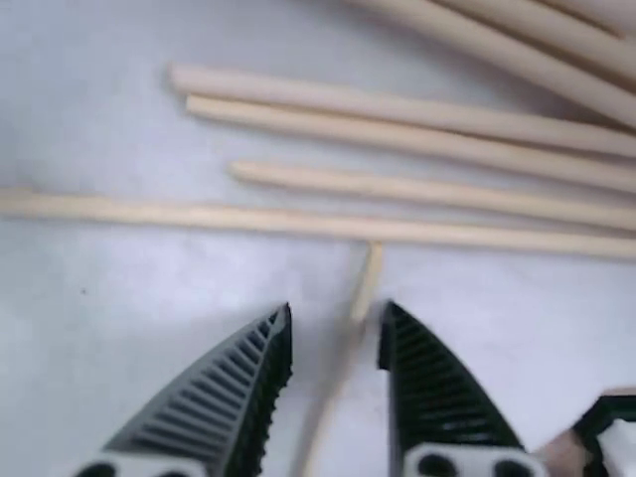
**What's the distance to the chopstick near (368, 281) from the camera position?**
~117 mm

**How far away from the viewer does point (222, 289) sit?**
~116 mm

**Camera-to-point (340, 96) range?**
~96 mm

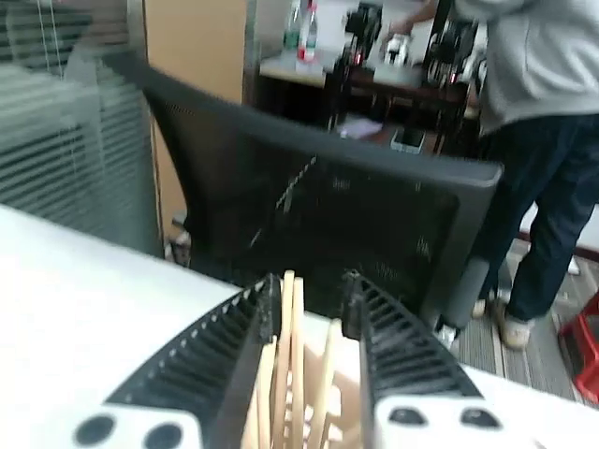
**What's the distance to point (532, 343) from the camera position?**
~1407 mm

**How far away from the viewer does point (24, 203) sit?**
~807 mm

**Camera-to-point (537, 329) range?**
~1466 mm

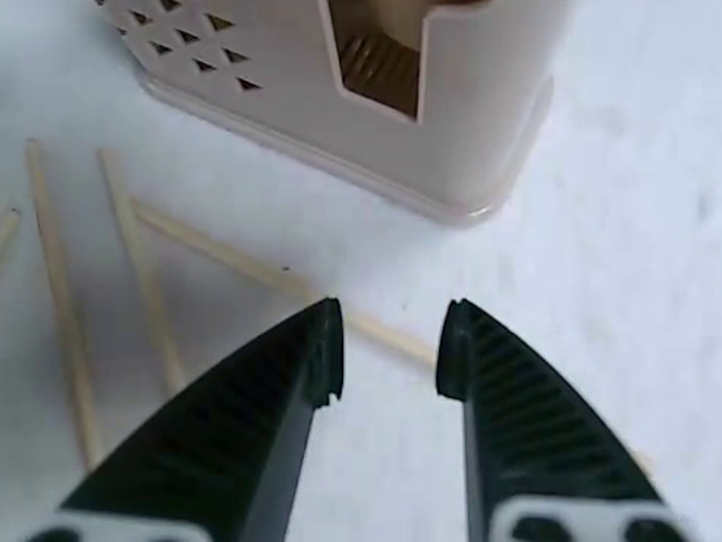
**What's the distance to point (401, 238) from the camera position?**
~218 mm

**How far away from the viewer does the basket near (345, 21) sit?**
~148 mm

**Camera-to-chopstick near (242, 266) range?**
~220 mm

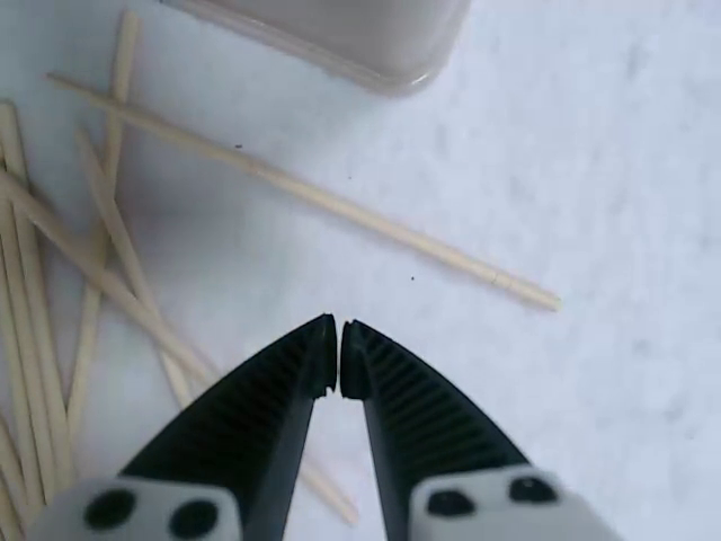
**What's the distance to the single chopstick near (304, 192) from the camera position?**
~180 mm

**How far away from the viewer does point (634, 50) sit?**
~172 mm

**Camera-to-point (51, 429) range?**
~190 mm

